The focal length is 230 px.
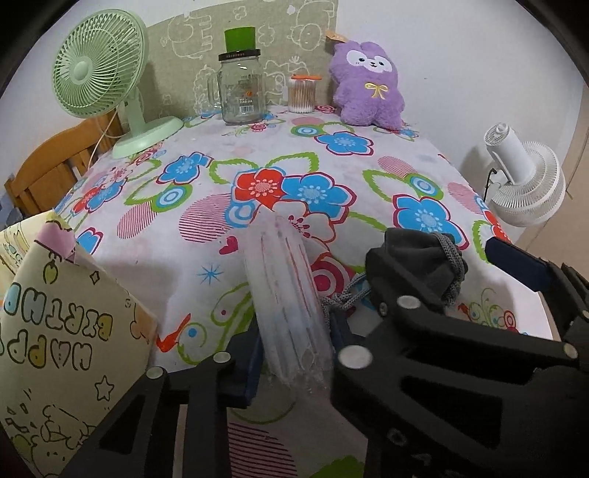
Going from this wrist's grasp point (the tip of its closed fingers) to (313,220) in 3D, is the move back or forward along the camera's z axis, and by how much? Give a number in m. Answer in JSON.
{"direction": "forward", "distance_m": 0.052}

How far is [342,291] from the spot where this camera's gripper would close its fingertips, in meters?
0.034

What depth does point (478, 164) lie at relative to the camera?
52.3 centimetres

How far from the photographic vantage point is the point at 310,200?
0.653ft

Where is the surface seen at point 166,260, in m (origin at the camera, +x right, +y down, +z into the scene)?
(-0.102, 0.003, 0.157)

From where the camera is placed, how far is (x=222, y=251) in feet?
0.533

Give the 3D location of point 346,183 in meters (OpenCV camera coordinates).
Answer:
(0.050, -0.075, 0.217)

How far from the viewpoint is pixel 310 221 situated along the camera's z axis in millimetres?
181

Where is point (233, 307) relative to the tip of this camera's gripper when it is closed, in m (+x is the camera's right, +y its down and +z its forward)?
(-0.039, -0.004, 0.004)

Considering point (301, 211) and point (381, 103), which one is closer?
point (301, 211)

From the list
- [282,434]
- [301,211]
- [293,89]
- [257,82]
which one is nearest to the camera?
[282,434]

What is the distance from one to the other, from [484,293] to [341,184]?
16.9 centimetres

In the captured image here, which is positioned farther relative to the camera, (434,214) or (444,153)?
(444,153)

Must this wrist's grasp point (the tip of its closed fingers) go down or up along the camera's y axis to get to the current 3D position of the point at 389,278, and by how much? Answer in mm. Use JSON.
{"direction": "up", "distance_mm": 26}

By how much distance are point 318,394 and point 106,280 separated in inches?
4.68

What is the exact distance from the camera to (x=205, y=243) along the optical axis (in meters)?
0.167

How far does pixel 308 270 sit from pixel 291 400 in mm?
70

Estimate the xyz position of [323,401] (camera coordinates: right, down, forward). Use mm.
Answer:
(14, 75, 100)

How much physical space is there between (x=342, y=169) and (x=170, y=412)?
0.253m

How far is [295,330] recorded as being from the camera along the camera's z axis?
0.304ft

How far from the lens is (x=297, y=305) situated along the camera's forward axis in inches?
3.91

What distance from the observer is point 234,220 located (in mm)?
183

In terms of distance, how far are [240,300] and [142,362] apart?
0.246 ft

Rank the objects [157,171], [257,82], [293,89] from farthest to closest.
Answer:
[293,89]
[257,82]
[157,171]

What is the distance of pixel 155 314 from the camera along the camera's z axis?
0.128 metres

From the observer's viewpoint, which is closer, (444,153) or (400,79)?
(400,79)

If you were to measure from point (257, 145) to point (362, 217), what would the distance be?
0.614ft
